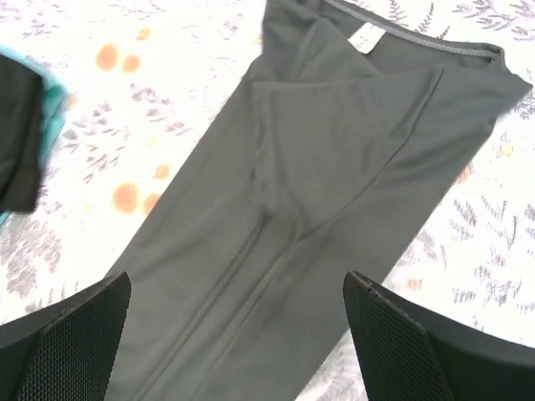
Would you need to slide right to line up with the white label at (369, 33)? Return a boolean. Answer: true
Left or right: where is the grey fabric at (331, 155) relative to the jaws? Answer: right
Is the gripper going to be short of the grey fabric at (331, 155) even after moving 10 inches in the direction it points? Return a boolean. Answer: false
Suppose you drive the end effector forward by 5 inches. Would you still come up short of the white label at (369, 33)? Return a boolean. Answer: true
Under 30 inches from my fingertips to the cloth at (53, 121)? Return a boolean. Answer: true
